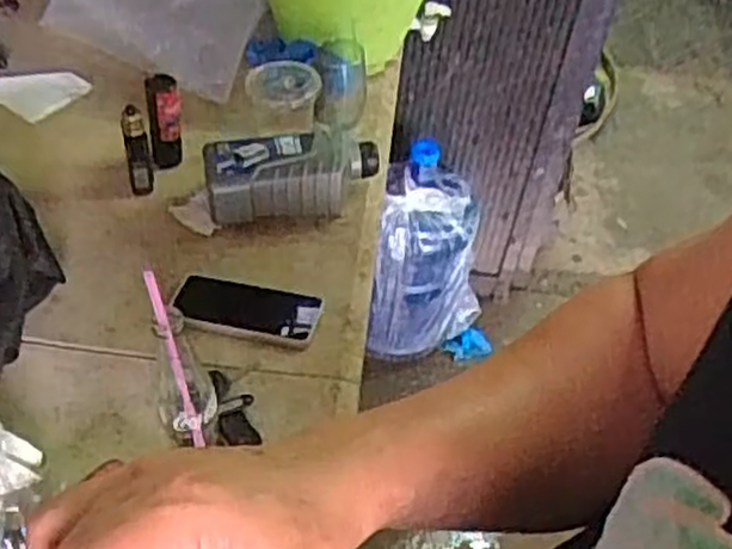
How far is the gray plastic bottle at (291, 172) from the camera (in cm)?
111.0
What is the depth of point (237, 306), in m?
1.01
